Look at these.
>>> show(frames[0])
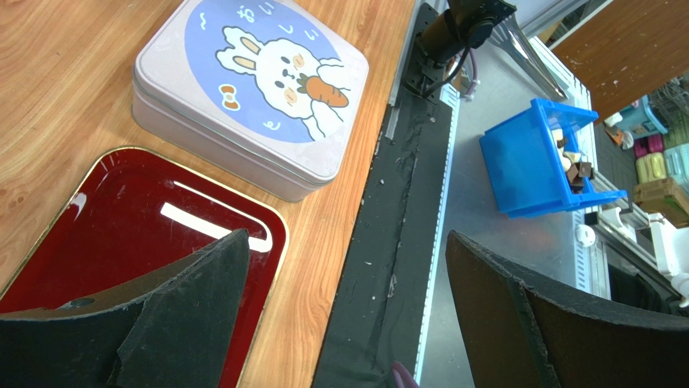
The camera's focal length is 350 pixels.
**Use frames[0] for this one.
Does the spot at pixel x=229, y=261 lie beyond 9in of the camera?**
no

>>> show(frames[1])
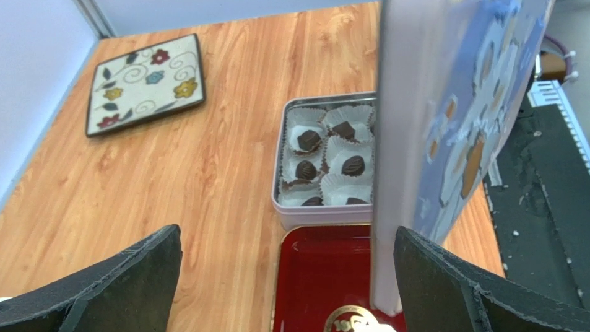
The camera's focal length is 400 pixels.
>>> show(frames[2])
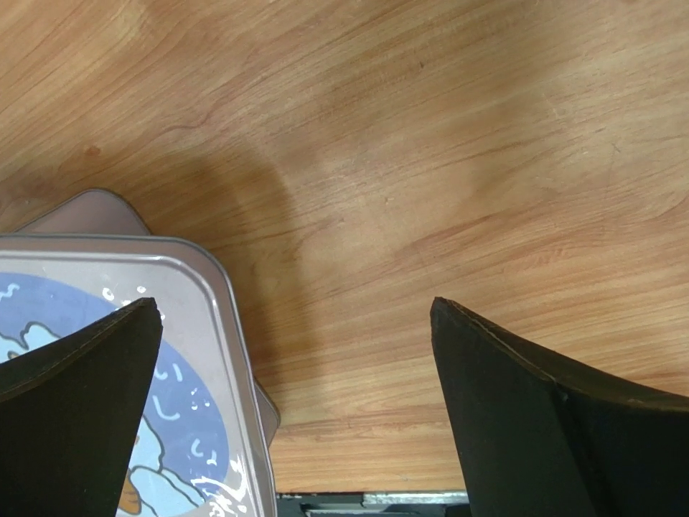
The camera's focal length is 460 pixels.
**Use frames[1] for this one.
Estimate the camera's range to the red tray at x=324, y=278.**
17.7in

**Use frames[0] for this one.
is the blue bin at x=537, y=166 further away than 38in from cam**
no

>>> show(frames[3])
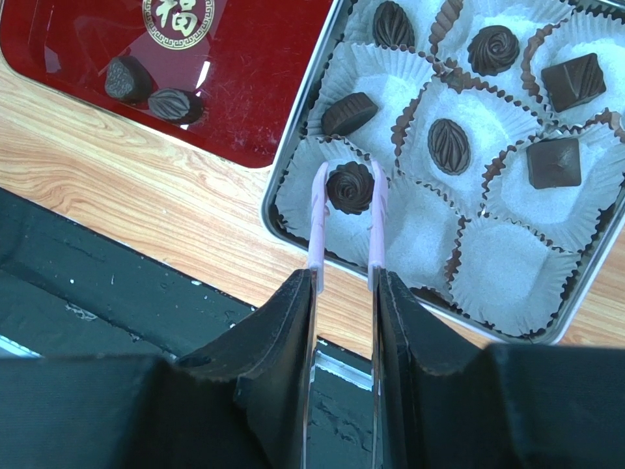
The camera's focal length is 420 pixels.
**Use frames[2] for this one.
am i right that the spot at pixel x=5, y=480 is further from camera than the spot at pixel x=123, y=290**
no

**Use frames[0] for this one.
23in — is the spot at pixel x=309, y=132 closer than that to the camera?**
yes

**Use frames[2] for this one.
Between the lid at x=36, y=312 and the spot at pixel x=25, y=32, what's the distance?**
4.7in

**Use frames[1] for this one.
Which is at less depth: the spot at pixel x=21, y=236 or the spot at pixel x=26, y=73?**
the spot at pixel x=21, y=236

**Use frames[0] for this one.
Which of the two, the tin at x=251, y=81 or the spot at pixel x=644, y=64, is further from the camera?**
the spot at pixel x=644, y=64

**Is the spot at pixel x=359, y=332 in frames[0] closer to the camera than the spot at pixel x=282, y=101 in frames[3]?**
no

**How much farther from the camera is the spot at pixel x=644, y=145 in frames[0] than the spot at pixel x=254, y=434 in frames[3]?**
130.6in

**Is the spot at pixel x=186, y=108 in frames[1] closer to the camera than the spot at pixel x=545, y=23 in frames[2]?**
no

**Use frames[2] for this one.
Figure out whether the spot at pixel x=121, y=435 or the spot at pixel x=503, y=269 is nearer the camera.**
the spot at pixel x=121, y=435

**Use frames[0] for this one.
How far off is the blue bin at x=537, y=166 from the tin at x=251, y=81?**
15.8in

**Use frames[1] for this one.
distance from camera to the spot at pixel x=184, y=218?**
21.3in

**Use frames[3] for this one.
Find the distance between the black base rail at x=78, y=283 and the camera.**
13.7in

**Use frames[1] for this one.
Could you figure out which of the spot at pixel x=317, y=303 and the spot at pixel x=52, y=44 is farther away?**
the spot at pixel x=52, y=44

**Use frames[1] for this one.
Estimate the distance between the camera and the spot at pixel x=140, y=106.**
27.4in

